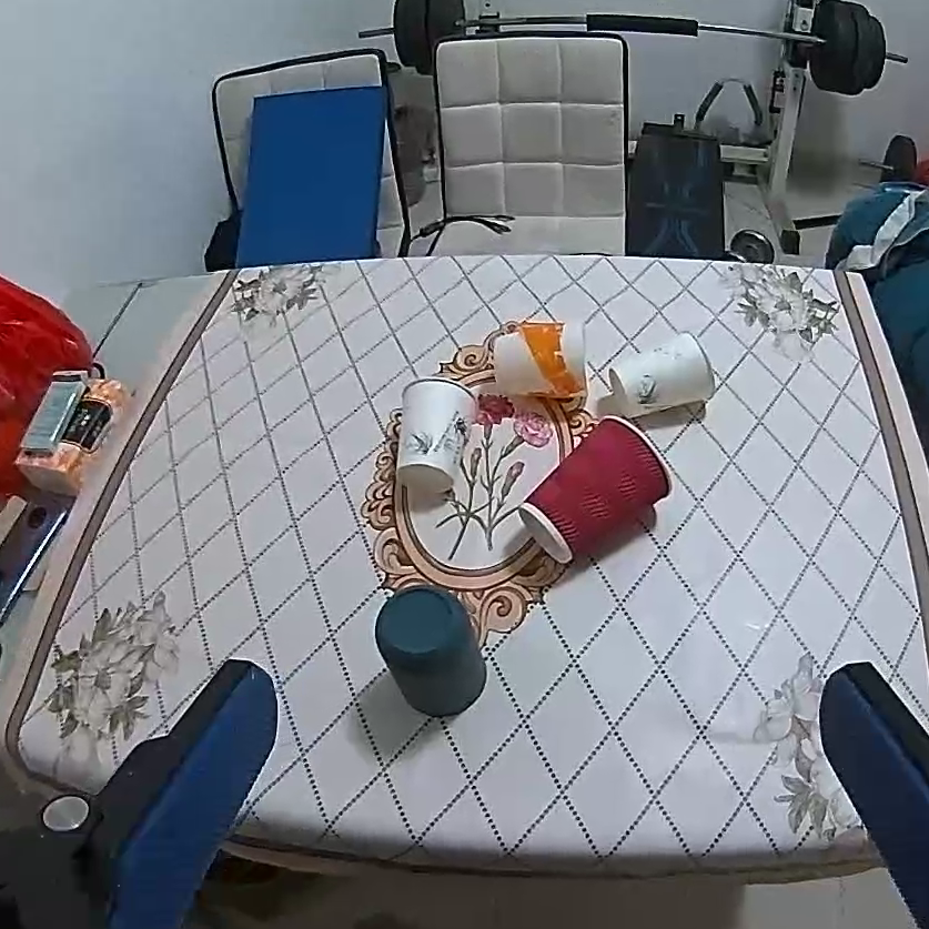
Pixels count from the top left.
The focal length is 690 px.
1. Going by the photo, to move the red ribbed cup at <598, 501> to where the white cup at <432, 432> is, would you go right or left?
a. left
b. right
a. left
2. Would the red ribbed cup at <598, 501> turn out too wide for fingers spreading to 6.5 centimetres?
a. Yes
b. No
a. Yes
